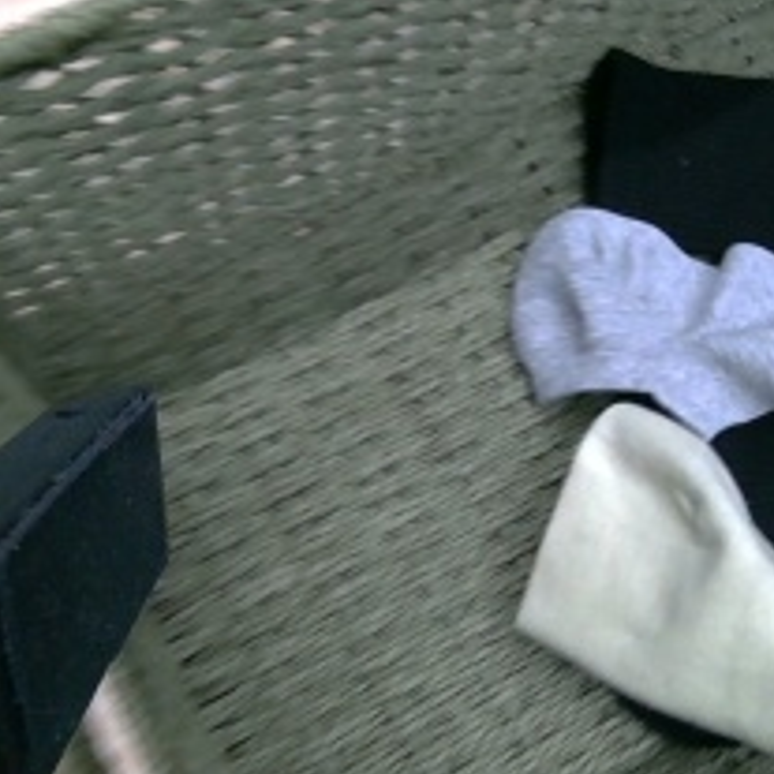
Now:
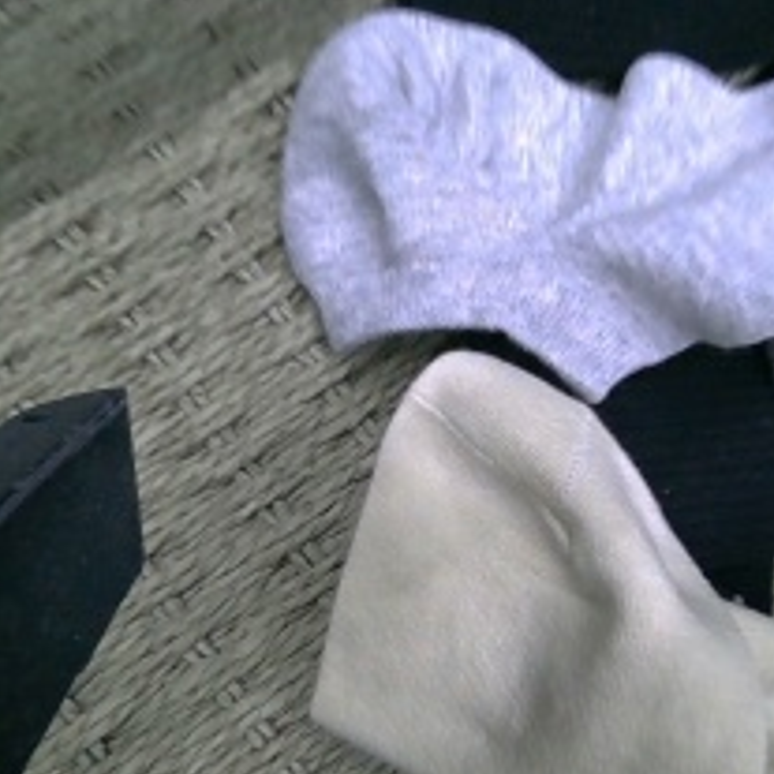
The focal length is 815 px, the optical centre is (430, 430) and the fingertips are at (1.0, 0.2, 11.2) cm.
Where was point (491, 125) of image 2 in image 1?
[646, 276]
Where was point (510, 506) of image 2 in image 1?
[655, 492]
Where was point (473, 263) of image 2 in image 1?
[634, 353]
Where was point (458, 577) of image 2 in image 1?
[621, 534]
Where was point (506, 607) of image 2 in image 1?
[651, 554]
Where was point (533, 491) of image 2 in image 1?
[672, 481]
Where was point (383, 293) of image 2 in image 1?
[577, 368]
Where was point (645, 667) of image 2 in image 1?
[739, 582]
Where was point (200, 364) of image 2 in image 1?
[453, 405]
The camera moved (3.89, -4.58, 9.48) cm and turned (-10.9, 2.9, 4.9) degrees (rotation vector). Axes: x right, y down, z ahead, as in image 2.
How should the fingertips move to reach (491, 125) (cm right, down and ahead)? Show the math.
Same point in image 1: (646, 276)
Lens distortion: small
With the camera's turn undone = (646, 276) rotated by (10.9, -2.9, -4.9) degrees = (592, 93)
Disparity in x = 592 - 491 = 101 px
Pixels from centre = 592 - 430 = 162 px
Depth = (focal length * move right - pixels from centre * move ahead) / disparity = (815 * 3.89 - 162 * 9.48) / 101 = (3170.35 - 1535.76) / 101 = 1634.59 / 101 = 16.2 cm
Right of the camera = (x - centre x) * depth / focal length = (491 - 430) * 16.2 / 815 = 1.2 cm
Down from the camera = (y - centre y) * depth / focal length = (125 - 430) * 16.2 / 815 = -6.1 cm
From the fingertips = (right, down, depth) - fingertips = (1.2, -6.1, 16.2) - (1.0, 0.2, 11.2) = (0.2, -6.3, 5.0) cm
If I closed now, would that point be between the fingertips? no
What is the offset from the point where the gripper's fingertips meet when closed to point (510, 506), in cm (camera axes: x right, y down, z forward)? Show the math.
Same point in image 1: (655, 492)
Lens distortion: small
With the camera's turn undone = (655, 492) rotated by (10.9, -2.9, -4.9) degrees = (610, 319)
Disparity in y = 319 - 506 = -187 px
Pixels from centre = 319 - 430 = -111 px
Depth = (focal length * move down - pixels from centre * move ahead) / disparity = (815 * (-4.58) - (-111) * 9.48) / (-187) = (-3732.7 - (-1052.28)) / (-187) = -2680.42 / (-187) = 14.3 cm
Right of the camera = (x - centre x) * depth / focal length = (510 - 430) * 14.3 / 815 = 1.4 cm
Down from the camera = (y - centre y) * depth / focal length = (506 - 430) * 14.3 / 815 = 1.3 cm
From the fingertips = (right, down, depth) - fingertips = (1.4, 1.3, 14.3) - (1.0, 0.2, 11.2) = (0.4, 1.1, 3.1) cm
If I closed now, would that point be between the fingertips? no
